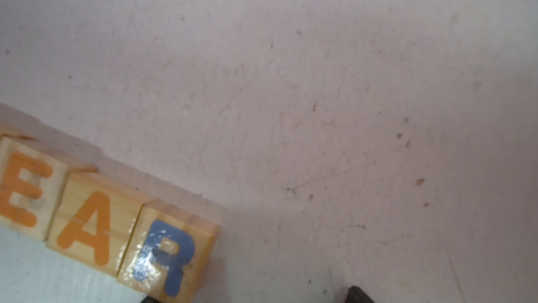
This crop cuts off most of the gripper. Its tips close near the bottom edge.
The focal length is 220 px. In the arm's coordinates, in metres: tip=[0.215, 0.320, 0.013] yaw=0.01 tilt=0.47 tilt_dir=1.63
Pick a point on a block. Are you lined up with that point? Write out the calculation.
Block: pixel (174, 237)
Spot straight below the gripper: (261, 294)
Gap right in the image ≈ -0.035 m
Gap up in the image ≈ 0.026 m
Image right, in the arm's axes = (cos(yaw), sin(yaw)) = (cos(0.01), sin(0.01)) = (1.000, 0.010)
Image up, in the arm's axes = (-sin(yaw), cos(yaw)) = (-0.010, 1.000)
Move = gap right * image right + gap up * image up = -0.035 * (1.000, 0.010) + 0.026 * (-0.010, 1.000) = (-0.035, 0.026) m
New position = tip + move = (0.215, 0.320) + (-0.035, 0.026) = (0.180, 0.346) m
Length of the move = sqrt((-0.035)^2 + 0.026^2) = 0.044 m
Lined up (within 0.02 m)? 0.044 >= 0.02, so no
